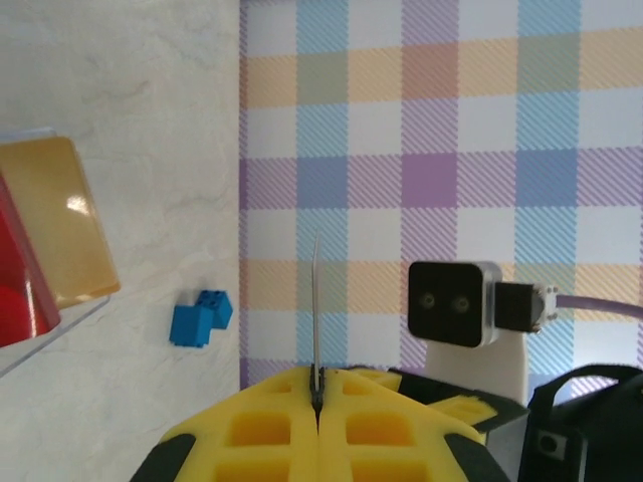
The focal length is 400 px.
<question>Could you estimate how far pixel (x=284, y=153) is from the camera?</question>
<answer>around 0.680 metres</answer>
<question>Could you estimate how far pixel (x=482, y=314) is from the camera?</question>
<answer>around 0.182 metres</answer>
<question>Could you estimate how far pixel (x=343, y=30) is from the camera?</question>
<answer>around 0.659 metres</answer>
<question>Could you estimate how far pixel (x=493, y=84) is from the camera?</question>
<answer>around 0.621 metres</answer>
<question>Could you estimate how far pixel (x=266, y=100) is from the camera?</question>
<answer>around 0.682 metres</answer>
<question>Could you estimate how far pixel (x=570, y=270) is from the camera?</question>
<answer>around 0.607 metres</answer>
